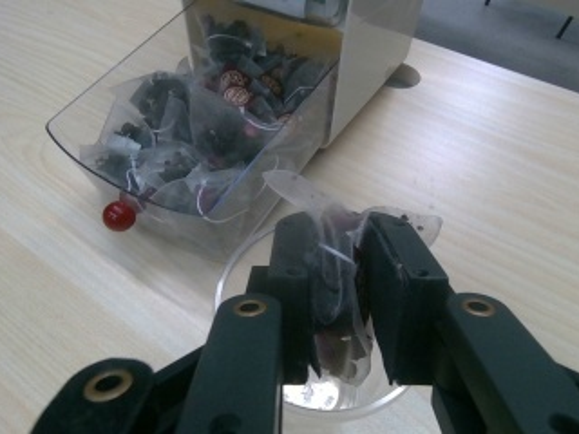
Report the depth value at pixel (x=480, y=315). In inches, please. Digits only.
2.6
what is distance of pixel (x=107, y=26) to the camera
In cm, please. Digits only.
41.9
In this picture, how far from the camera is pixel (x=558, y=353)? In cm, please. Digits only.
21.3
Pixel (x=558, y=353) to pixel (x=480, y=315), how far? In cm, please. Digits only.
19.6
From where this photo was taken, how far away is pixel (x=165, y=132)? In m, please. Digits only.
0.259
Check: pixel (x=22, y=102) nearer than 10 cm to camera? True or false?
false
